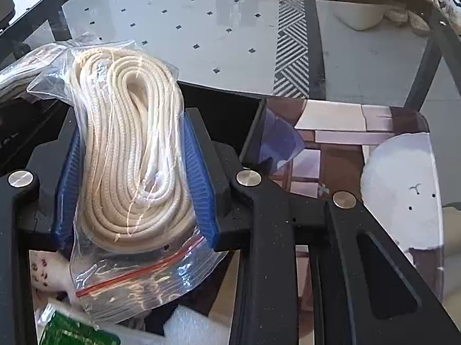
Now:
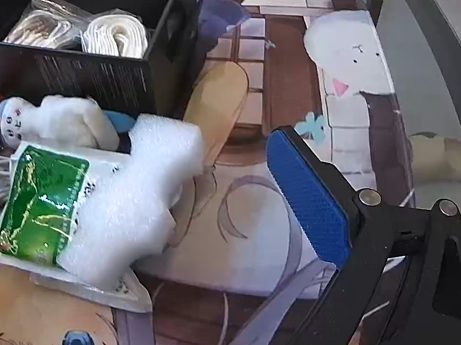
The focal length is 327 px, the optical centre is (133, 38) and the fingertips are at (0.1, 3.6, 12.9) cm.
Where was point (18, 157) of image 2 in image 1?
[46, 321]
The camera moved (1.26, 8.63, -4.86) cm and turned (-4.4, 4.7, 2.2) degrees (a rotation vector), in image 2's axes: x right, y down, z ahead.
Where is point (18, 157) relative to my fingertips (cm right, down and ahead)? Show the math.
Match in image 1: (46, 321)
Lens distortion: too large to triangulate
Depth by eye ≈ 17.0 cm
Right of the camera ≈ -6.6 cm
Down from the camera ≈ 6.8 cm
Offset = (right, down, depth) - fingertips = (-6.6, 6.8, 17.0) - (0.1, 3.6, 12.9) = (-6.7, 3.2, 4.1) cm
Between the fingers? no
